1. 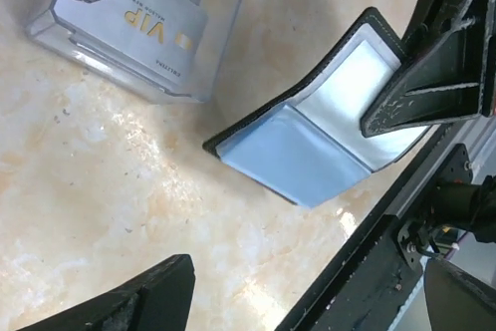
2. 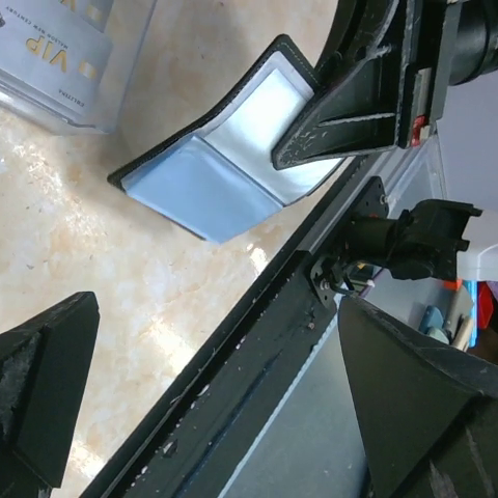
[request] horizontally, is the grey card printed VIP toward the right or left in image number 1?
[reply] Left.
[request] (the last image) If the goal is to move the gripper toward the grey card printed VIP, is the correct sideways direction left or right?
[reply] Left.
